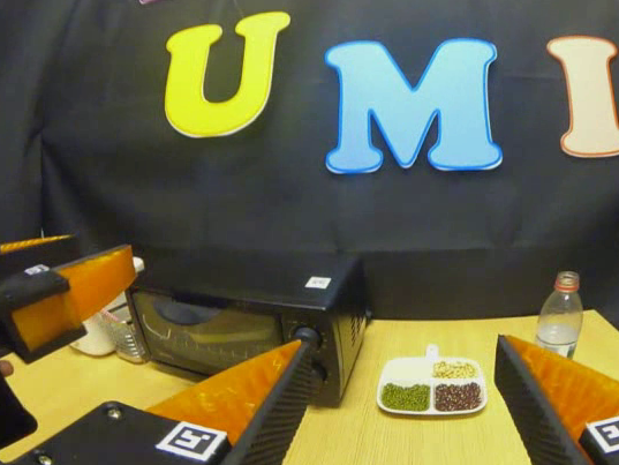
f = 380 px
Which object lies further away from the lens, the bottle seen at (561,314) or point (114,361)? Point (114,361) is the farther one.
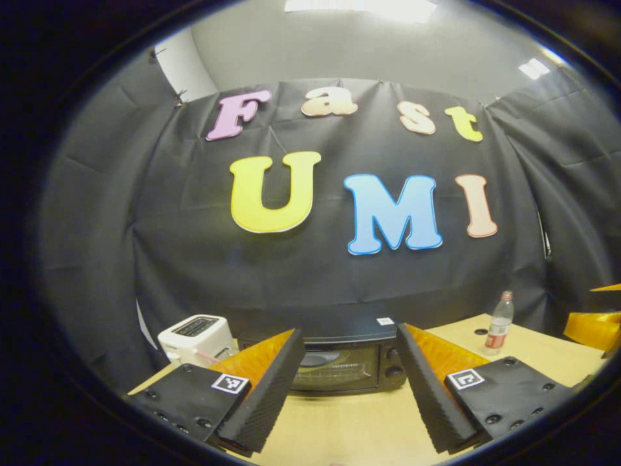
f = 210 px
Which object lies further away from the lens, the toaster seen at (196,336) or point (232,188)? Point (232,188) is the farther one.
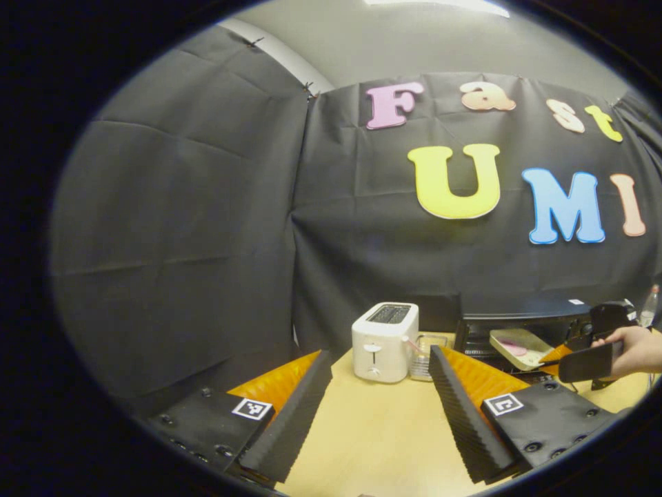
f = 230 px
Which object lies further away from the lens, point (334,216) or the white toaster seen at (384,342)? Point (334,216) is the farther one.
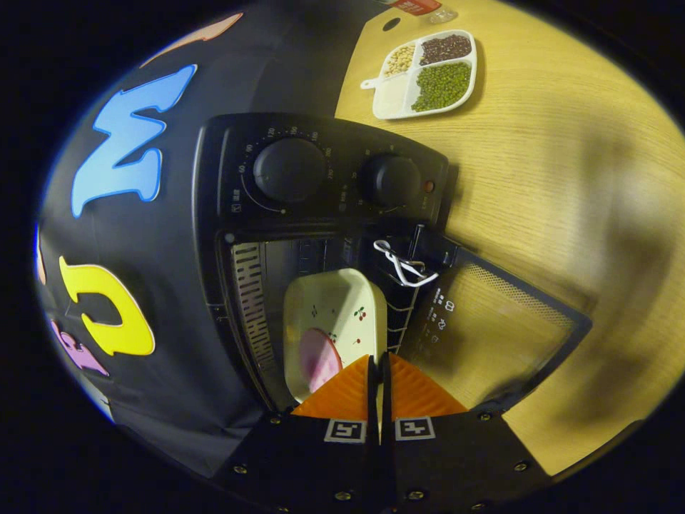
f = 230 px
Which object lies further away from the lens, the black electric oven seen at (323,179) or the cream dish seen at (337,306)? The cream dish is the farther one.
